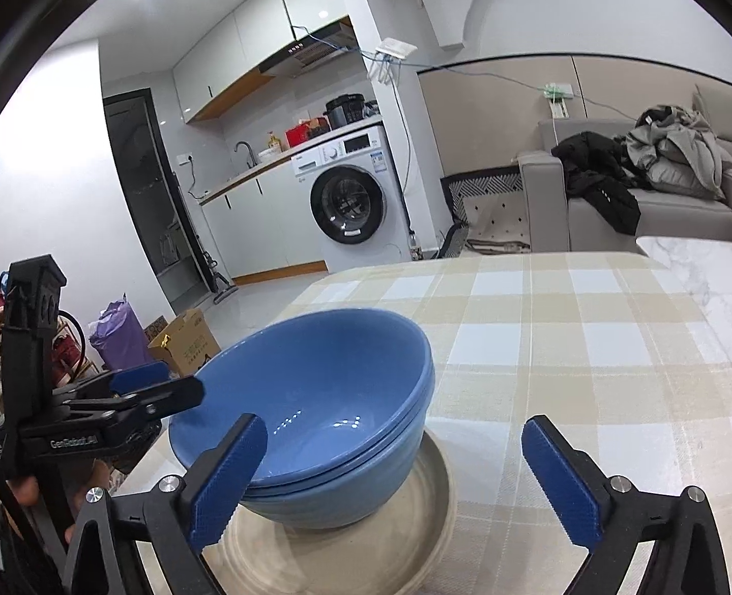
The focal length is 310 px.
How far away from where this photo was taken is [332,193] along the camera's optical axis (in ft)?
6.501

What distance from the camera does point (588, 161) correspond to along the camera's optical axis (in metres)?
1.127

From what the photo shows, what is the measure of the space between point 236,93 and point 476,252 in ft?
8.516

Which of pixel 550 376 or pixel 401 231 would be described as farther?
pixel 401 231

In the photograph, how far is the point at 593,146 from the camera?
108.9cm

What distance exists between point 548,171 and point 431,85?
4.121ft

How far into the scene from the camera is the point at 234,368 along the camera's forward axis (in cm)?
23.3

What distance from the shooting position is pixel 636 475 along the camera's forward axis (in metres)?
0.139

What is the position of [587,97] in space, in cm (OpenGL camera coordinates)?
(143.2, 143.2, -138.7)

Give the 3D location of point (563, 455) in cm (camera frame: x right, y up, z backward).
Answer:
(5.9, -4.6, -7.1)

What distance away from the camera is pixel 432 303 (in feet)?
1.540

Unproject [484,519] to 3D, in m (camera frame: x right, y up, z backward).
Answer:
(0.083, -0.159, -0.171)

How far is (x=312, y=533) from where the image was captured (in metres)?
0.184

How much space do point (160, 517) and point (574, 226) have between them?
1.621m

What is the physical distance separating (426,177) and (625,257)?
1566 millimetres

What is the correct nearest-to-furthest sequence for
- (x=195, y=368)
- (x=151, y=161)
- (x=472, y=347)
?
1. (x=472, y=347)
2. (x=195, y=368)
3. (x=151, y=161)

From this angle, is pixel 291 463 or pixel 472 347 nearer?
pixel 291 463

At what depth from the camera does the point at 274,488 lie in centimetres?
10.8

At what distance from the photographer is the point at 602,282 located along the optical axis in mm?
370

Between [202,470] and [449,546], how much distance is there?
186 mm

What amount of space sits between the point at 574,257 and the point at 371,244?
5.368ft

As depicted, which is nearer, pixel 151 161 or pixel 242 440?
pixel 242 440

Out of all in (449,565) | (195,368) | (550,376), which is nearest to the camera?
(449,565)
